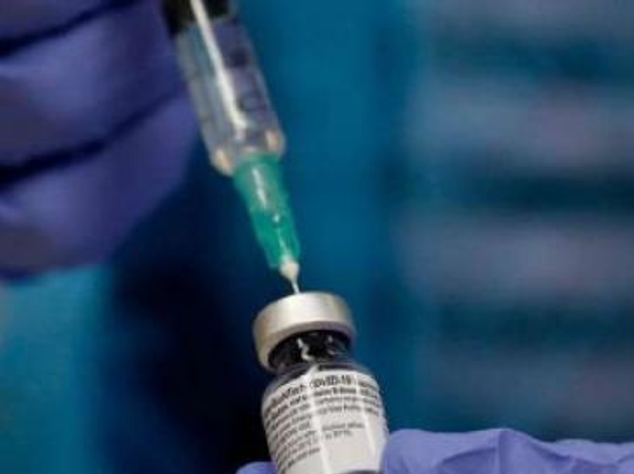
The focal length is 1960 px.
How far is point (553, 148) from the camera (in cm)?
34.1
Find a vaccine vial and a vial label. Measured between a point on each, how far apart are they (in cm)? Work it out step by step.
Vaccine vial: at (318, 407), depth ≈ 26.1 cm
Vial label: at (325, 427), depth ≈ 25.9 cm
Gap in the image plane ≈ 0.3 cm
Depth gap = 26.1 - 25.9 = 0.2 cm
Straight-line distance = √(gap in the image plane² + depth gap²) = √(0.3² + 0.2²) = 0.4 cm
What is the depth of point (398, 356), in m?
0.33
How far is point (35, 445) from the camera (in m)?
0.31
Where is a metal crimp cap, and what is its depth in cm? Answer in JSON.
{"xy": [301, 320], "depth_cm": 27.2}
